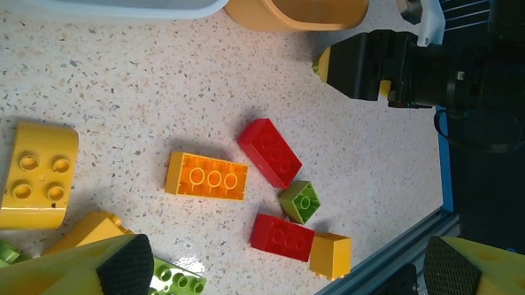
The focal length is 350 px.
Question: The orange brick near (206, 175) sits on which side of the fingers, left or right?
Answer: left

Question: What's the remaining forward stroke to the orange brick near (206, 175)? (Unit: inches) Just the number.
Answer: 6.1

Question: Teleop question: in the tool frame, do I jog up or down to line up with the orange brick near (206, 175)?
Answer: down

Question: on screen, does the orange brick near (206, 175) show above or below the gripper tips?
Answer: above

